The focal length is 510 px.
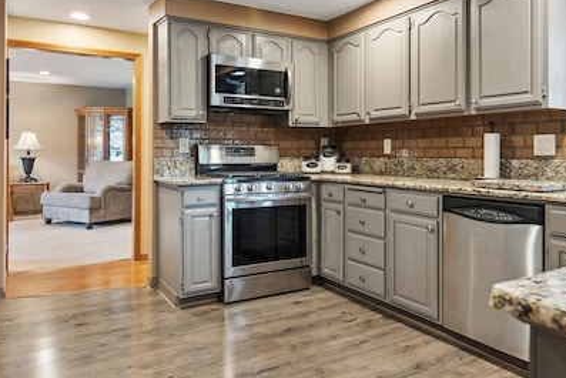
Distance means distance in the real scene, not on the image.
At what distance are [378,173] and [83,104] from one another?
7.18 metres

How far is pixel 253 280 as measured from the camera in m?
3.93

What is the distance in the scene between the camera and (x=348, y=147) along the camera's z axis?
16.3ft

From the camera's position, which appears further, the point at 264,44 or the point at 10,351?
the point at 264,44

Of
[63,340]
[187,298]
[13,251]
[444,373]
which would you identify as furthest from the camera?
[13,251]

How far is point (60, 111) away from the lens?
9.67m

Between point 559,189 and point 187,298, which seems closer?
point 559,189

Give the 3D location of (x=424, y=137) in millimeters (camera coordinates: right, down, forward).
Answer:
(1138, -412, 4080)

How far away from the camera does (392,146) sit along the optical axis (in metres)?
4.41

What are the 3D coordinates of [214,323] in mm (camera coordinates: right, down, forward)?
(-454, 896, 3400)

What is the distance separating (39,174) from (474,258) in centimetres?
875

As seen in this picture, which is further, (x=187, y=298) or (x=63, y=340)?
(x=187, y=298)

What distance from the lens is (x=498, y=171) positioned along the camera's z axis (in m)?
3.34

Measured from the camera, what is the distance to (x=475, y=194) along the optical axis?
2788mm

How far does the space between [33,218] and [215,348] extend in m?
6.89

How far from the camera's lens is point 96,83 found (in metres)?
9.48

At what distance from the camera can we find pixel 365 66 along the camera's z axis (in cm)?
425

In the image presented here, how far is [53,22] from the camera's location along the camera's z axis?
192 inches

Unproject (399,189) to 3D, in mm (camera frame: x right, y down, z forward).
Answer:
(781, 1, 3376)

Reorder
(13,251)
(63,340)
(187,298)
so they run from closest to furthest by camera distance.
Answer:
(63,340)
(187,298)
(13,251)

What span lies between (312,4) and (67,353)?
3.18 meters

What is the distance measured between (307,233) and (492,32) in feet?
6.62

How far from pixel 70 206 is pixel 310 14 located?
4995 mm
